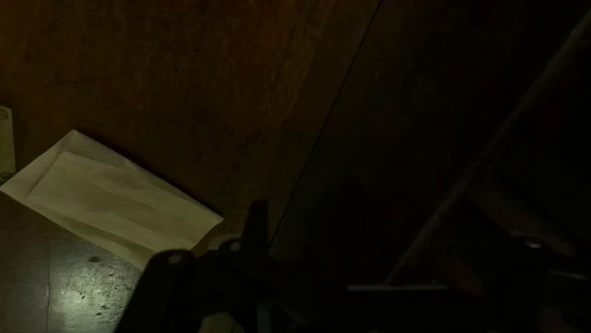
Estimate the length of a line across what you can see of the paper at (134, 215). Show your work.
Actual size ≈ 18.2 cm
Edges: (36, 159), (190, 248)
Size in the image = √((190 − 36)² + (248 − 159)²) = 178 px
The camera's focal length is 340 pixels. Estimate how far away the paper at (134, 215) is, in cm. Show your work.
Distance from the camera = focal length × actual size ÷ size in the image = 340 × 18.2 ÷ 178 = 34.8 cm
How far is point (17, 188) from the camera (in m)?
0.321
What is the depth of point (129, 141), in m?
0.319
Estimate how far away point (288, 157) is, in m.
0.371
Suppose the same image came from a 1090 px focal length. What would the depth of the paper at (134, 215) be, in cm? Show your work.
Distance from the camera = focal length × actual size ÷ size in the image = 1090 × 18.2 ÷ 178 = 111.4 cm
